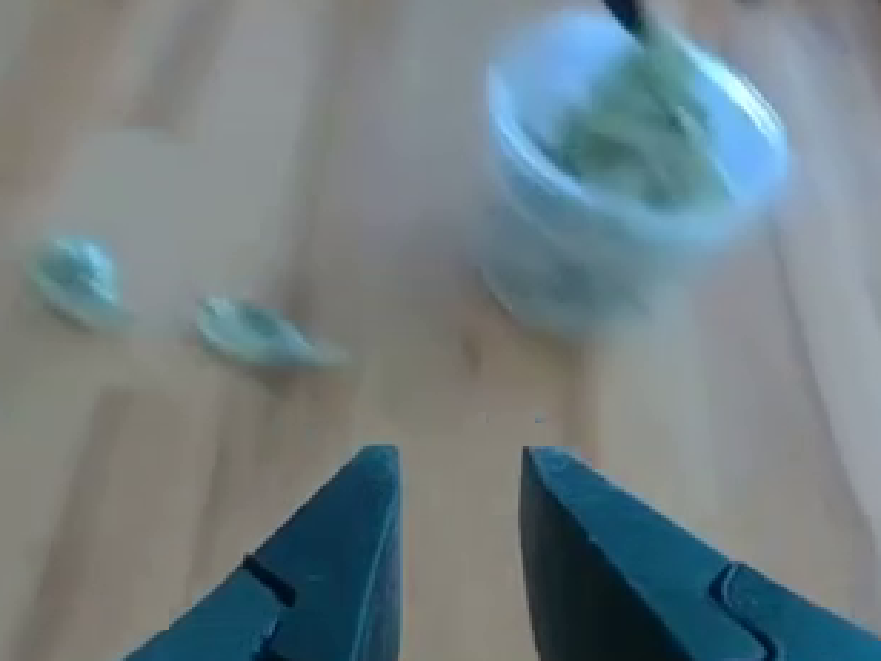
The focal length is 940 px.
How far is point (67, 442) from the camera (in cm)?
29.8
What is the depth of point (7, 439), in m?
0.295
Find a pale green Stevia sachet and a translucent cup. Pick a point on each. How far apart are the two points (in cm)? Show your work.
Pale green Stevia sachet: pixel (247, 333), depth: about 33.2 cm
Translucent cup: pixel (584, 253), depth: about 31.4 cm
Difference in the image plane: about 11.9 cm
Depth difference = 33.2 - 31.4 = 1.8 cm
Straight-line distance = sqrt(difference in the image plane^2 + depth difference^2) = sqrt(11.9^2 + 1.8^2) = 12.0 cm
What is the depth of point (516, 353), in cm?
35.4
